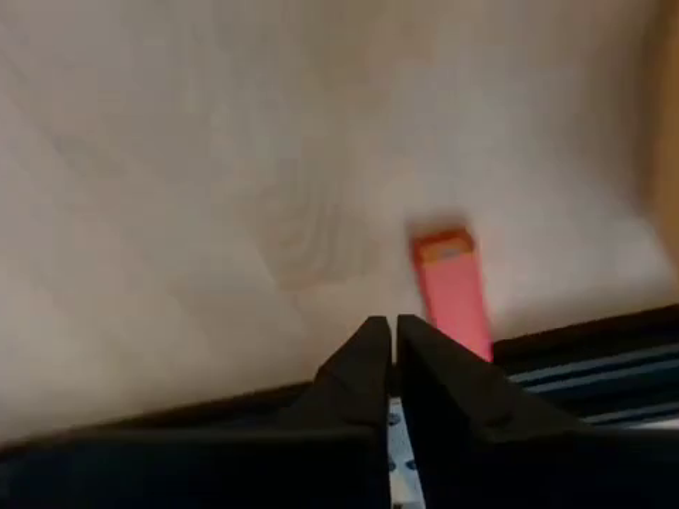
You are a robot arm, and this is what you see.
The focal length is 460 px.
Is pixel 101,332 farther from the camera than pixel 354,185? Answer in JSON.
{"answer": true}
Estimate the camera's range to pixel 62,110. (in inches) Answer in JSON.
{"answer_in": 6.0}
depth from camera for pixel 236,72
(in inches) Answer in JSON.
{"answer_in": 5.8}
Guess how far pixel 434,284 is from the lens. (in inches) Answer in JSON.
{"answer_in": 7.4}
